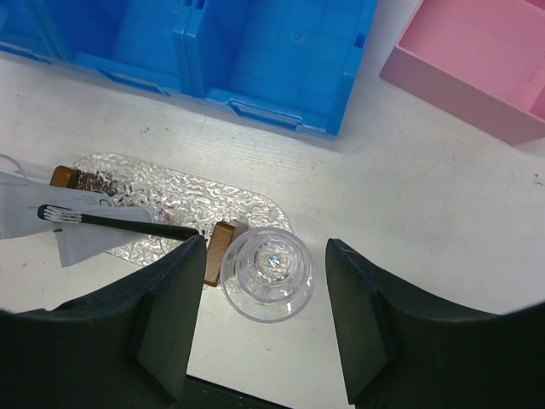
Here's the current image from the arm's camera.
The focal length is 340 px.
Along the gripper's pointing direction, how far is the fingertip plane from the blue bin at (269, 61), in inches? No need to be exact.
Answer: 12
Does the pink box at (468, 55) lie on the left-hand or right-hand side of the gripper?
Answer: right
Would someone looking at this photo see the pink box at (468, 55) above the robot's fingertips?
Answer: yes
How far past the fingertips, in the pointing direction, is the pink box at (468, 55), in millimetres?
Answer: 279
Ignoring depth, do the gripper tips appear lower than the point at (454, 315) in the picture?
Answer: no
